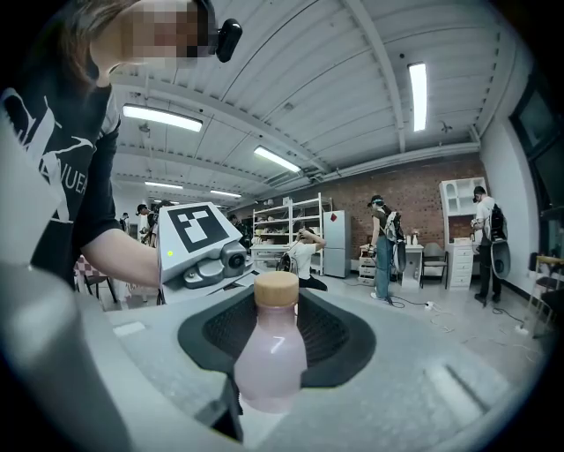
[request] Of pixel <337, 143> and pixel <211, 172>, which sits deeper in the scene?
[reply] Pixel <211, 172>.
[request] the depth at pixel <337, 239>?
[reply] 2.76 meters.
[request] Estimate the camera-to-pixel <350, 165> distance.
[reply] 3.30 meters.
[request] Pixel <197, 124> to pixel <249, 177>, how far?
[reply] 2.52 meters.
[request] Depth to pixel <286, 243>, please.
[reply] 4.31 meters.
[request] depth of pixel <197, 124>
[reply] 1.43 meters.
